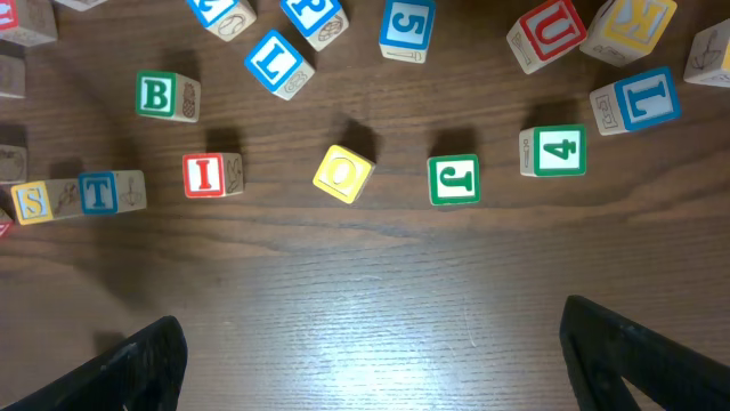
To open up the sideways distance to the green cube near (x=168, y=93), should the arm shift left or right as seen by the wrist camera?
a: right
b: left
a

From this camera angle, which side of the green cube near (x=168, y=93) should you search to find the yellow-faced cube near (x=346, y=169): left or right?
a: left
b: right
b

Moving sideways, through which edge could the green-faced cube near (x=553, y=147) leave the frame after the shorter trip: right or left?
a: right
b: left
a

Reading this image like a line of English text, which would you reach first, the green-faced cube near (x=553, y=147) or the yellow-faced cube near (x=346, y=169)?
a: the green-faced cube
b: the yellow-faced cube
b

